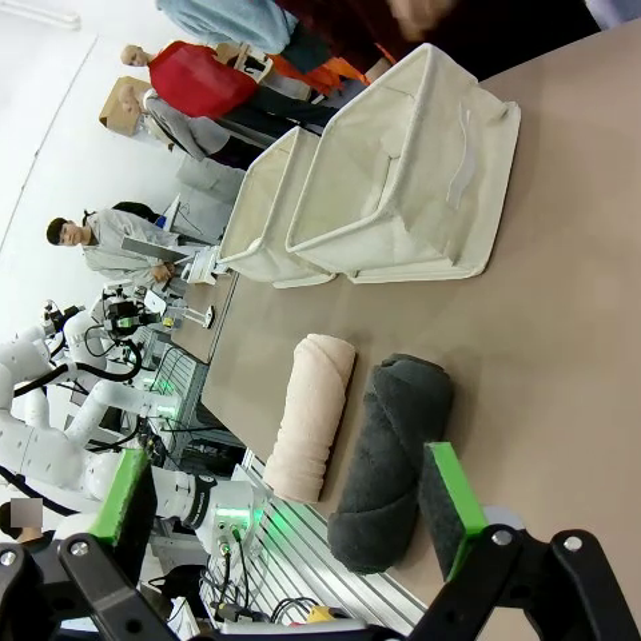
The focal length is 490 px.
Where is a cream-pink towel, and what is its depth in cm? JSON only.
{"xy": [307, 418], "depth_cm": 59.3}
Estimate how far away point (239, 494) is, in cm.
109.1
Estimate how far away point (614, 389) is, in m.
0.296
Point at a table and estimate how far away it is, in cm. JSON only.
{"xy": [617, 309], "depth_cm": 31.2}
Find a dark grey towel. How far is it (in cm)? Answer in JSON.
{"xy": [394, 453], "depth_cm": 41.6}
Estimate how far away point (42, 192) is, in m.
4.120
